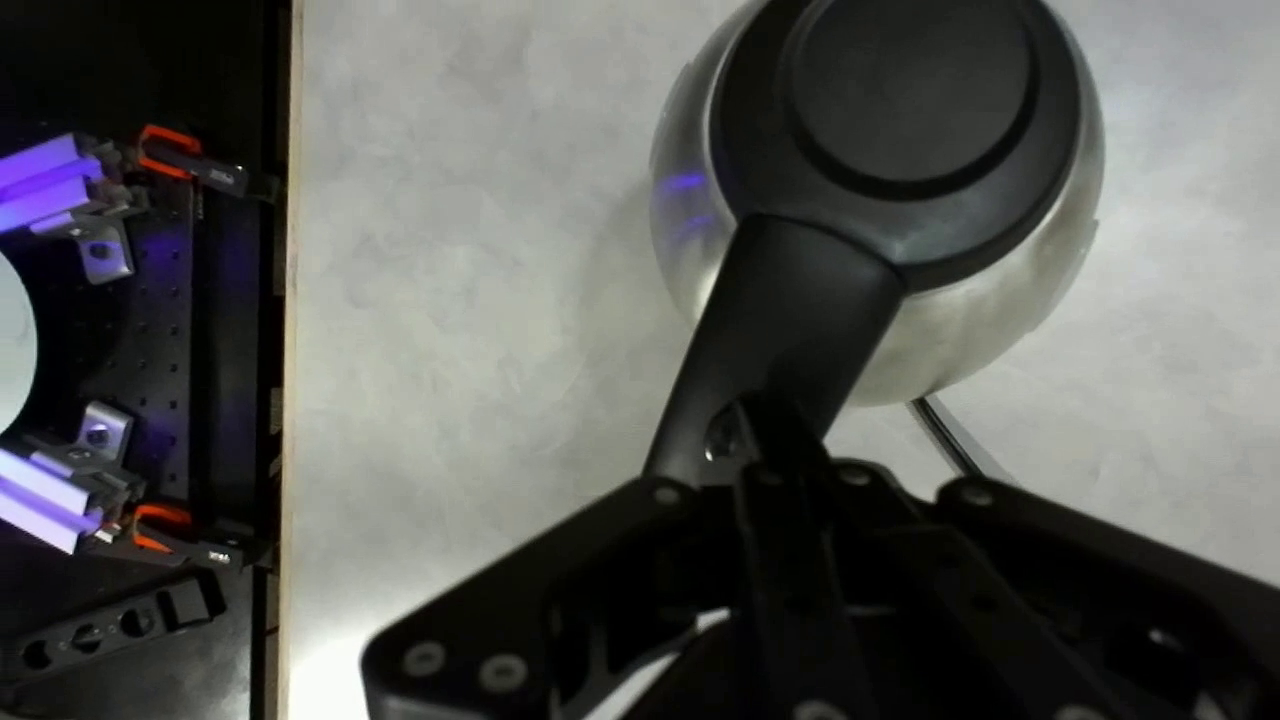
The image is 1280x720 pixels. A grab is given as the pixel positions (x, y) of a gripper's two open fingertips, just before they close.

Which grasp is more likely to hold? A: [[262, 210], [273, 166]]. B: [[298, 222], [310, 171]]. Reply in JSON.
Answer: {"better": "A", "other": "misses"}

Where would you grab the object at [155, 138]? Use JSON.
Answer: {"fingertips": [[203, 193], [214, 144]]}

